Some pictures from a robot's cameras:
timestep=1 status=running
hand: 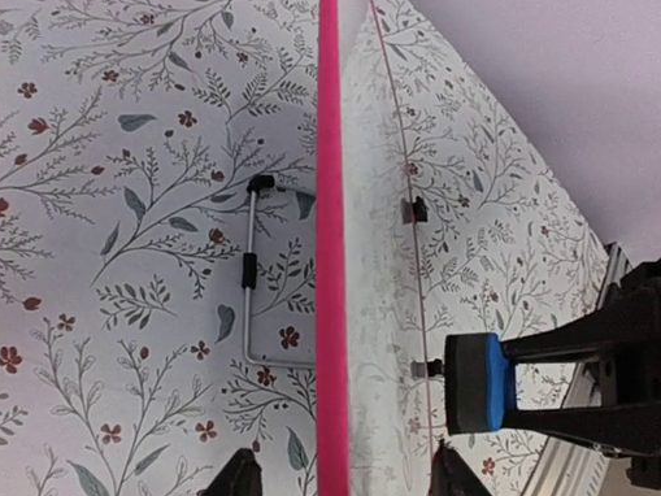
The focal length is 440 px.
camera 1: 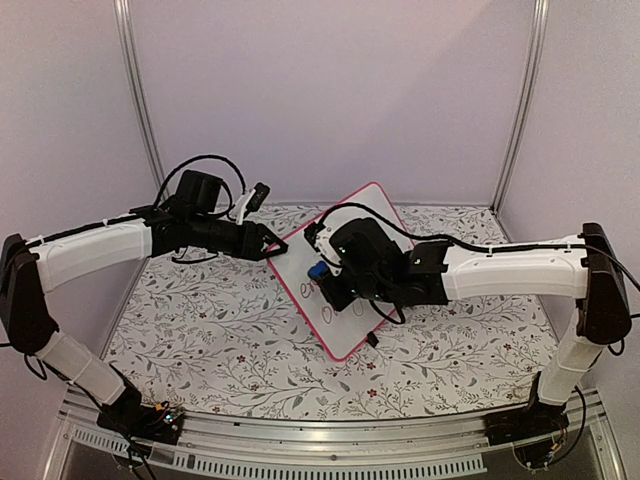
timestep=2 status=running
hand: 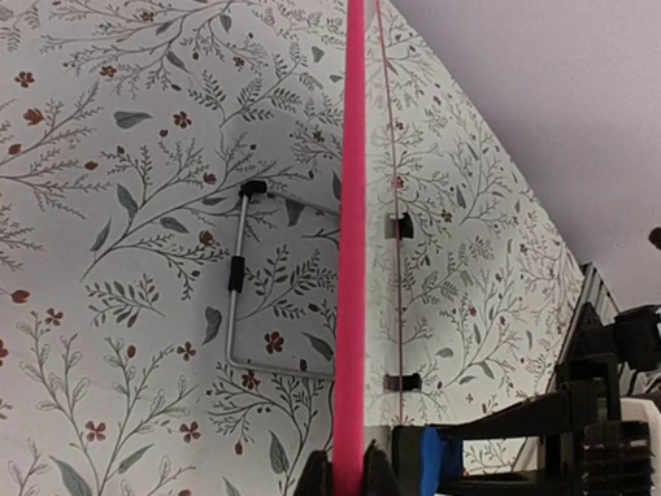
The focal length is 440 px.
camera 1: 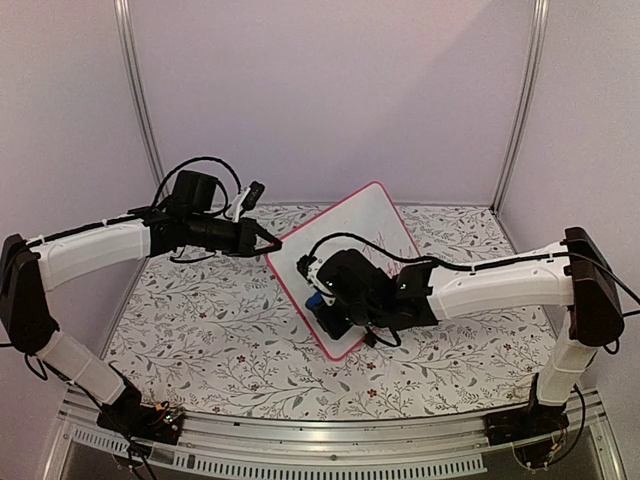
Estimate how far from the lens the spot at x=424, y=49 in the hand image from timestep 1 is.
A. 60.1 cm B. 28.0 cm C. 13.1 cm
A.
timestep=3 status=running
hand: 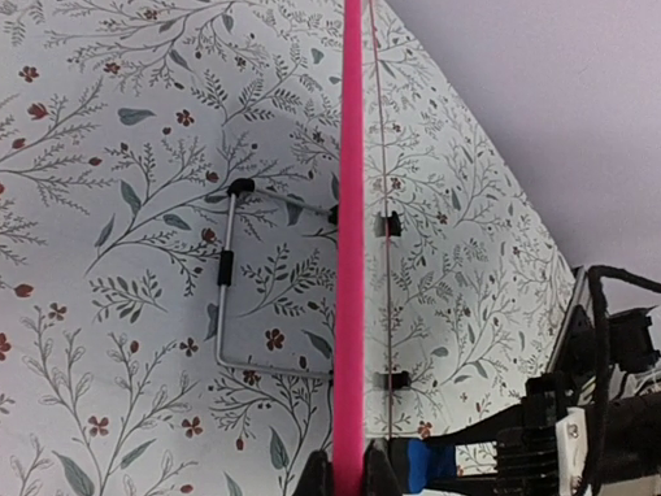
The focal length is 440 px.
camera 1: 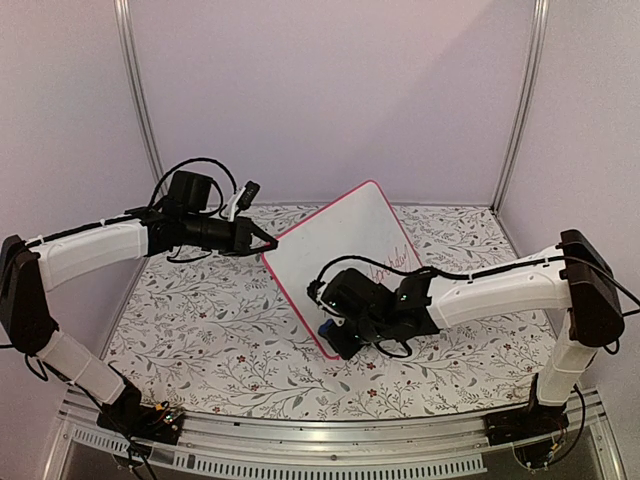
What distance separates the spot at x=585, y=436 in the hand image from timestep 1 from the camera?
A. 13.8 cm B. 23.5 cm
A.
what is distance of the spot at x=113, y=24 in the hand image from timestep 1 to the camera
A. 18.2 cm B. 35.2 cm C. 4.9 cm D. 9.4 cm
B.
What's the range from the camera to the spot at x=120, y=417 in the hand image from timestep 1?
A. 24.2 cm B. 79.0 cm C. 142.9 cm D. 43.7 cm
A.
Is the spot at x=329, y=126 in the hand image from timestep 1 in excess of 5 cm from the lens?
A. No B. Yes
B.
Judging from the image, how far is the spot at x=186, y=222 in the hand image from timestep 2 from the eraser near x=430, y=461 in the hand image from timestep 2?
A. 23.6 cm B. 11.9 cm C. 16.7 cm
A.
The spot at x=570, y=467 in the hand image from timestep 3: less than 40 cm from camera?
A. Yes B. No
A.
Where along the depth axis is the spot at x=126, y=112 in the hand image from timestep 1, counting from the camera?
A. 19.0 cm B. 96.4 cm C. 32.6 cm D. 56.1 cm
C.
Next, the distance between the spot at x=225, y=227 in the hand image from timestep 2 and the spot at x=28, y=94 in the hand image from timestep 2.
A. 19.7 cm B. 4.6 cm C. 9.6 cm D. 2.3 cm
A.
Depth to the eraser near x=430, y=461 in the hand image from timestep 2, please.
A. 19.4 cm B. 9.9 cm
A.
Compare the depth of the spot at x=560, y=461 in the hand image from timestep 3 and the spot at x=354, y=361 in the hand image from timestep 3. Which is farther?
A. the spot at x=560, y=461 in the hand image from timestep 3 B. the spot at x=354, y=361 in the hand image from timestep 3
A.
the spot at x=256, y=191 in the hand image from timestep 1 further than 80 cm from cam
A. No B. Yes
A.
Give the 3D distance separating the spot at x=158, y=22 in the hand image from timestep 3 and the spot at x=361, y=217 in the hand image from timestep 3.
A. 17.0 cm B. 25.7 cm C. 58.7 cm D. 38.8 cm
D.
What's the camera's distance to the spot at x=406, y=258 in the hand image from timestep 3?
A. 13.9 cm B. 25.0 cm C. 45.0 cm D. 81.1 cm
C.
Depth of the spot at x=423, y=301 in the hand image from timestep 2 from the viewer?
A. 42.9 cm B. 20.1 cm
A.
